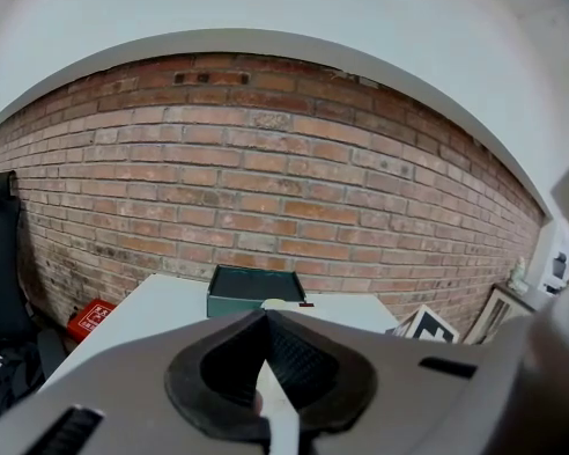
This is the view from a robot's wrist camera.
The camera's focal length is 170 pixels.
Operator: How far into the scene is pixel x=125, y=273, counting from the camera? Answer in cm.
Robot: It's 49.0 cm away.
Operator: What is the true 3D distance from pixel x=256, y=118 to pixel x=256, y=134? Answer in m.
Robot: Somewhere around 0.046 m.
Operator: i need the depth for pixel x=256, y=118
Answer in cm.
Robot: Close to 42.5 cm.
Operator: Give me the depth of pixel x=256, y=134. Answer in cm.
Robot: It's roughly 43.7 cm from the lens.
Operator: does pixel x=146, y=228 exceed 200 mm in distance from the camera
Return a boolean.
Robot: True
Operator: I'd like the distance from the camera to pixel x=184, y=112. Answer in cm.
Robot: 39.4 cm, roughly.
